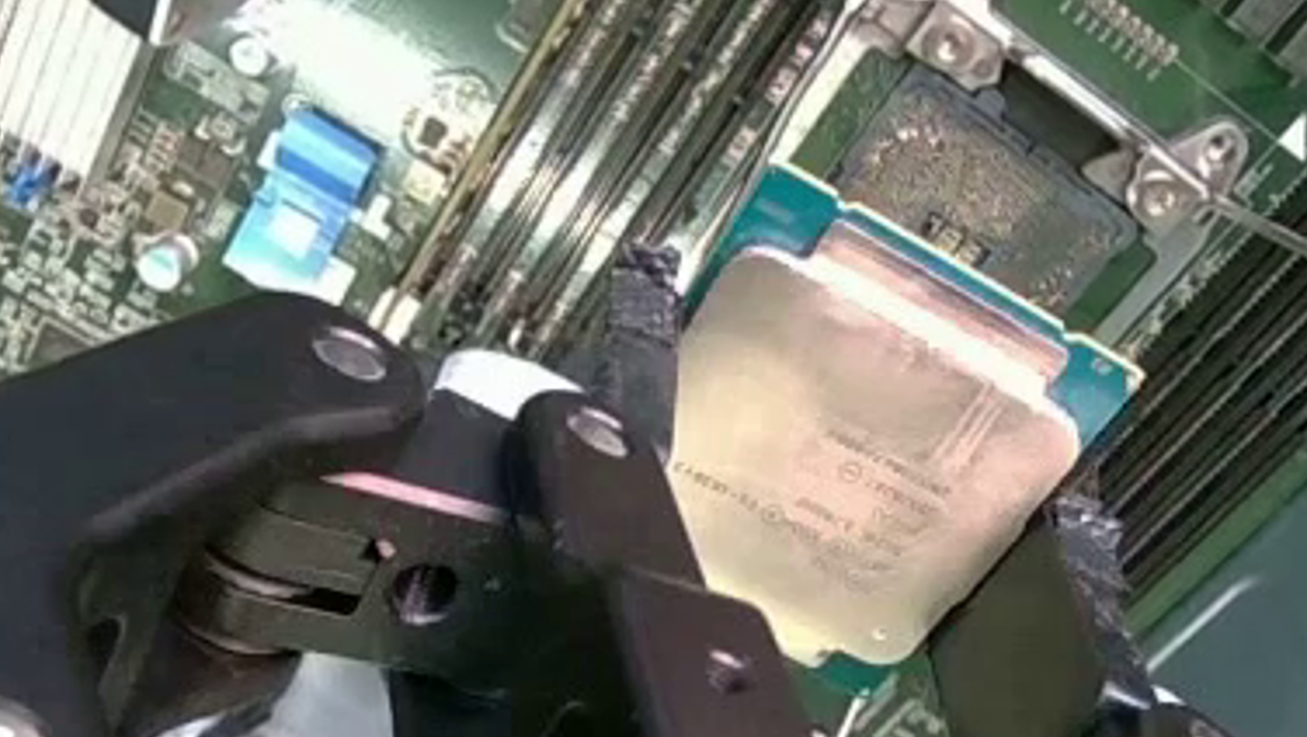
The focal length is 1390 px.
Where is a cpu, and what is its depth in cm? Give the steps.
Location: (870, 450)
Endpoints: (679, 335), (1010, 540)
Apparent size = √((1010 − 679)² + (540 − 335)²) = 389 px
Physical size ≈ 4.2 cm
Distance from the camera = focal length × physical size ÷ apparent size = 1390 × 4.2 ÷ 389 = 15.0 cm
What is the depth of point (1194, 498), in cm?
27.8
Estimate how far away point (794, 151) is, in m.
0.244
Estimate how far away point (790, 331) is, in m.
0.136
